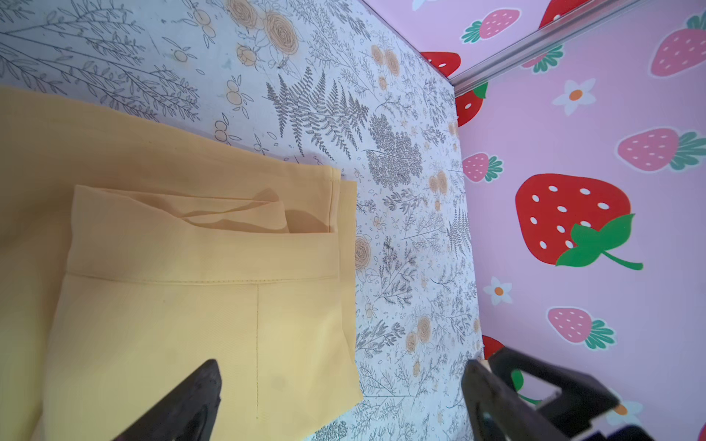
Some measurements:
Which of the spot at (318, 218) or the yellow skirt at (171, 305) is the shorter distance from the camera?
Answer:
the yellow skirt at (171, 305)
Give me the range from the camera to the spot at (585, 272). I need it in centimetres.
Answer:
~46.6 centimeters
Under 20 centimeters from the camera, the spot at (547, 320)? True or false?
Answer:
false
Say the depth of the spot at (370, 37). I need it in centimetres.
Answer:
~36.0 centimeters
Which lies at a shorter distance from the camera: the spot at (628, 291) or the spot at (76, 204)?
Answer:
the spot at (76, 204)
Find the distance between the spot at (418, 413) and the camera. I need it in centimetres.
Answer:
~35.7 centimeters
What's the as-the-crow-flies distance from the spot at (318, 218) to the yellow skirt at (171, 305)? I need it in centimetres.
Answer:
~13.5 centimeters
